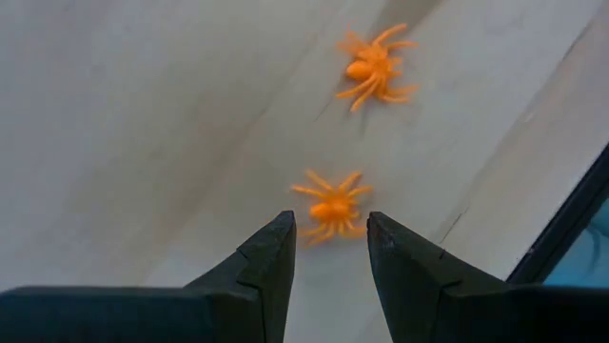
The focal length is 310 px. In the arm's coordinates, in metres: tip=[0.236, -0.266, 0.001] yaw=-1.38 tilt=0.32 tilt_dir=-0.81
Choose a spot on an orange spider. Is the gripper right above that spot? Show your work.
Orange spider: at (333, 207)
Where the gripper would land: (327, 220)
Gap right in the image ≈ 0.002 m
Gap up in the image ≈ 0.006 m
Image right, in the arm's axes = (cos(yaw), sin(yaw)) = (cos(-1.38), sin(-1.38)) = (0.190, -0.982)
Image up, in the arm's axes = (-sin(yaw), cos(yaw)) = (0.982, 0.190)
Move = gap right × image right + gap up × image up = 0.002 × (0.190, -0.982) + 0.006 × (0.982, 0.190) = (0.006, -0.001) m
Goal = tip + move = (0.236, -0.266) + (0.006, -0.001) = (0.242, -0.267) m
Distance to move = √(0.006² + (-0.001)²) = 0.006 m
Lined up (within 0.02 m)? 0.006 < 0.02, so yes
